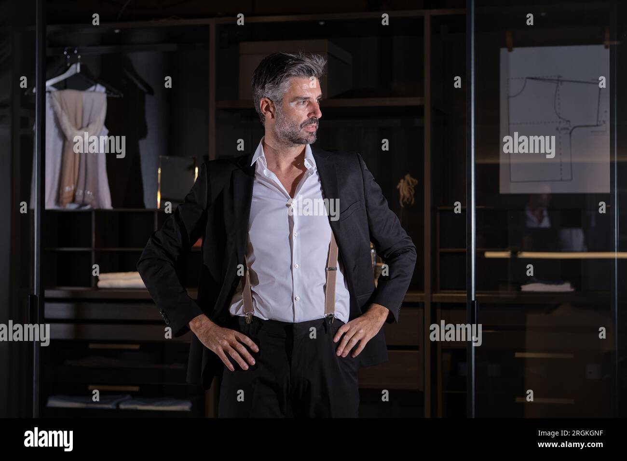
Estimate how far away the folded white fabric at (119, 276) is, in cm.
364.5
